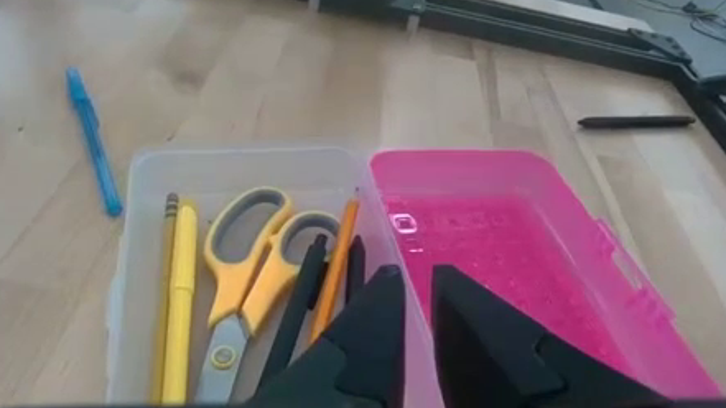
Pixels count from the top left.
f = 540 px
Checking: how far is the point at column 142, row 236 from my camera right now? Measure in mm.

approximately 280mm

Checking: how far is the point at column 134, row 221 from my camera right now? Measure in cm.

approximately 27.6cm

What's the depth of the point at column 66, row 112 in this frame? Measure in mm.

approximately 366mm

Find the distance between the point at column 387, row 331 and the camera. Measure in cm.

approximately 7.6cm

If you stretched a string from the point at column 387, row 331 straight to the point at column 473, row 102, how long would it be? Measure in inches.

approximately 17.0in

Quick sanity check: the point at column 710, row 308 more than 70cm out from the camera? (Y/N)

N

